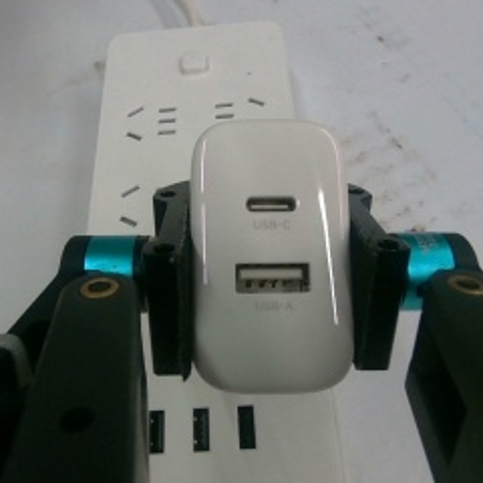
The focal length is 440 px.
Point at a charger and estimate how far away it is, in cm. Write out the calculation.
Location: (270, 302)
Endpoints: (270, 121), (274, 393)
Apparent size = sqrt((274 - 270)**2 + (393 - 121)**2) = 272 px
Real size ~ 6.1 cm
Distance = focal length * real size / apparent size = 440 * 6.1 / 272 = 9.9 cm
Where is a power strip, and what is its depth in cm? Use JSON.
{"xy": [200, 91], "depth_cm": 19.8}
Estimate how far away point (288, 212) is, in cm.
9.7
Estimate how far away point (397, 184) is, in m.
0.204
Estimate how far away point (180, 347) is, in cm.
8.9
